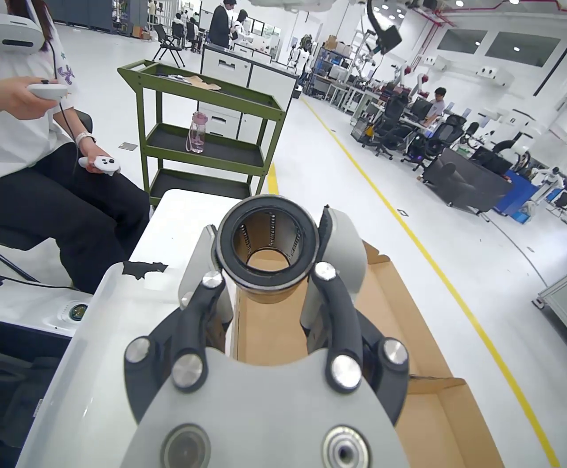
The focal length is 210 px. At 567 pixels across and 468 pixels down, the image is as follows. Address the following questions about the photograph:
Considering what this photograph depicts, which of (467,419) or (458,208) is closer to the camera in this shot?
(467,419)

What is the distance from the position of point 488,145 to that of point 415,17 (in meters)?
4.807

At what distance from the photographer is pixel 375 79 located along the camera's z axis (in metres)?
5.047

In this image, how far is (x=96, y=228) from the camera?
0.601 meters

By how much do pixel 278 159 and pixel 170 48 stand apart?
12.935 ft

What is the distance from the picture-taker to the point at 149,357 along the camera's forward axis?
2.54 inches

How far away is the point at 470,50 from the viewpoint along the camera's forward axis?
4.541 metres

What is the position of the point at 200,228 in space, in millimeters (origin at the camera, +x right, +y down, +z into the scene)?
(-202, 10, 552)

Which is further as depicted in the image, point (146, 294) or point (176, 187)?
point (176, 187)

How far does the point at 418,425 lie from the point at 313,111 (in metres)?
5.267

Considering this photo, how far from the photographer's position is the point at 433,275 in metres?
1.647

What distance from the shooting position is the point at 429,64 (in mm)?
5248

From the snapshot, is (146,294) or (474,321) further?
(474,321)

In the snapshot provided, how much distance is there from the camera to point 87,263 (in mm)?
609

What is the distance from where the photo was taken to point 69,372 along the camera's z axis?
0.229m

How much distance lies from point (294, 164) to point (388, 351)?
2.469 meters

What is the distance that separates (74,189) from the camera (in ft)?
2.059

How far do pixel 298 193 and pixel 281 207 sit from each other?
1921 mm

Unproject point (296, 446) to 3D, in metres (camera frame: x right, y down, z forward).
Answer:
(0.004, 0.049, 0.044)

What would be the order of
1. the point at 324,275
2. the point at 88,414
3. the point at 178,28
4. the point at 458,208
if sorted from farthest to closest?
the point at 178,28, the point at 458,208, the point at 88,414, the point at 324,275

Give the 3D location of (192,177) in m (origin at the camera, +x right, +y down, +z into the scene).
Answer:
(-0.597, -0.332, 1.477)

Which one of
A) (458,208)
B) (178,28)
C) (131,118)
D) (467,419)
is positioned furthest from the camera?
(178,28)

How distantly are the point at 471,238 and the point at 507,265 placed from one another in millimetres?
443
